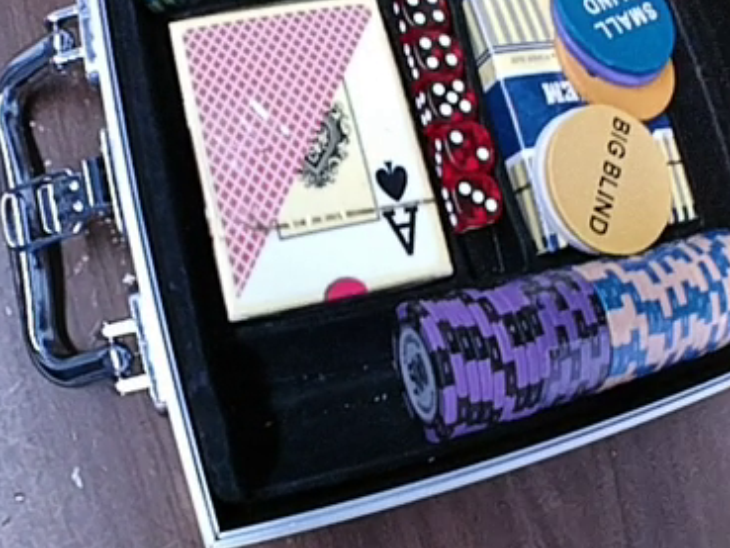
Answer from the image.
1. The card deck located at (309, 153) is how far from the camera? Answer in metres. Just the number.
0.185
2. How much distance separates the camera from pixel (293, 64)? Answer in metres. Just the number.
0.187
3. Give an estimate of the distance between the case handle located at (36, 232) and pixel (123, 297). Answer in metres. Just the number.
0.033
